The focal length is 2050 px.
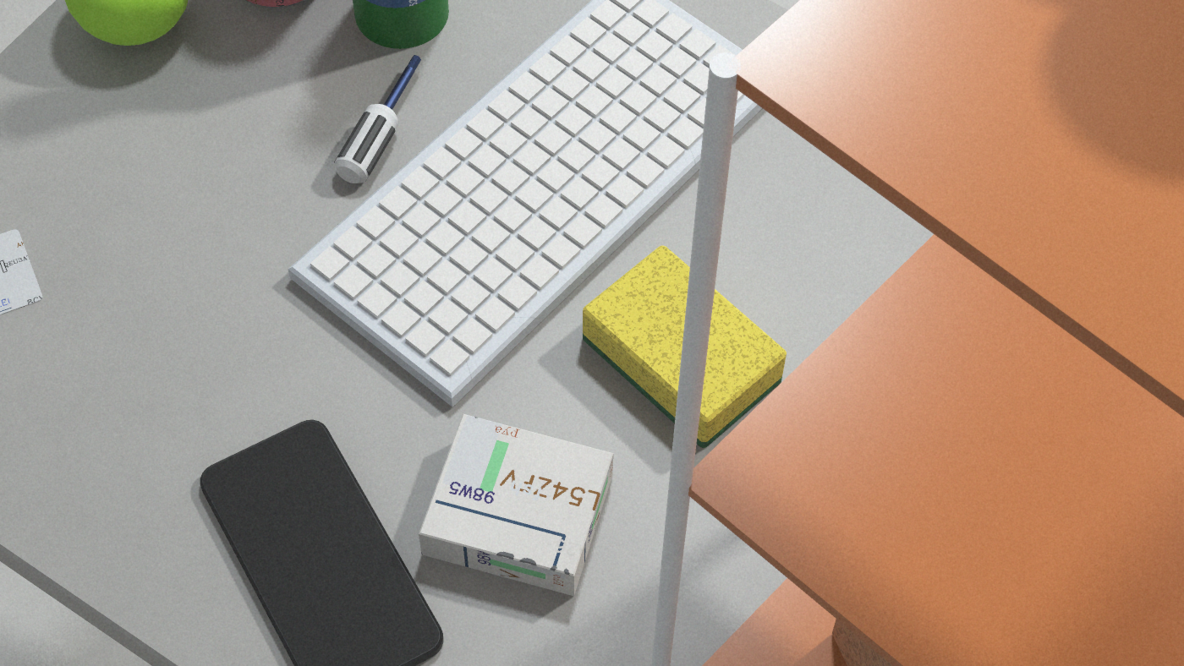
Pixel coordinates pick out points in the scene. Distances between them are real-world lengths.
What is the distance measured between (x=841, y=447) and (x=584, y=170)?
42.9 centimetres

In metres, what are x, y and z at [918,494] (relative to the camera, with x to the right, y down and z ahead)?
(0.131, 0.065, 0.825)

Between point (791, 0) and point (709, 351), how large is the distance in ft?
3.99

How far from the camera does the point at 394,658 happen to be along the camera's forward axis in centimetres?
107.3

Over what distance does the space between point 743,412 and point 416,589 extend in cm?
21.0

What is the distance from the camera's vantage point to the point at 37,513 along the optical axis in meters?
1.12

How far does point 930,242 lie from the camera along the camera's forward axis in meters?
0.89

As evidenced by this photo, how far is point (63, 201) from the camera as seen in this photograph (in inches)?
48.30

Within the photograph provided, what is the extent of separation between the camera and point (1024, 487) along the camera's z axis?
2.715ft

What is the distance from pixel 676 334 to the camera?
1.15 metres

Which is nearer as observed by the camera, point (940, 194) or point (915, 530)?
point (940, 194)

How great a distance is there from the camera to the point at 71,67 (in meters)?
1.28

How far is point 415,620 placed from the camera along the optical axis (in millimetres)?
1084

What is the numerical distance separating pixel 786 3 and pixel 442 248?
1.17 meters

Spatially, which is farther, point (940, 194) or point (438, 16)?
point (438, 16)

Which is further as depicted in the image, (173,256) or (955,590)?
(173,256)

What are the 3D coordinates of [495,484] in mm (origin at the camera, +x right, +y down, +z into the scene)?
(-52, 82, 1103)

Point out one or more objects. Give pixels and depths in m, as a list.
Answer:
- keyboard (523, 193): 1.213 m
- box (517, 504): 1.097 m
